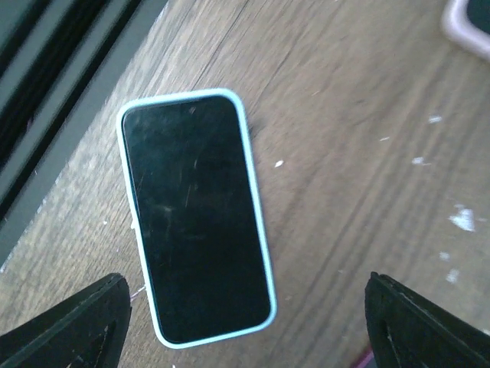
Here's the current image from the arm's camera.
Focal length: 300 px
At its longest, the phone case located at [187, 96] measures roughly fifteen centimetres.
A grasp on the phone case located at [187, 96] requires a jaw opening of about eight centimetres.
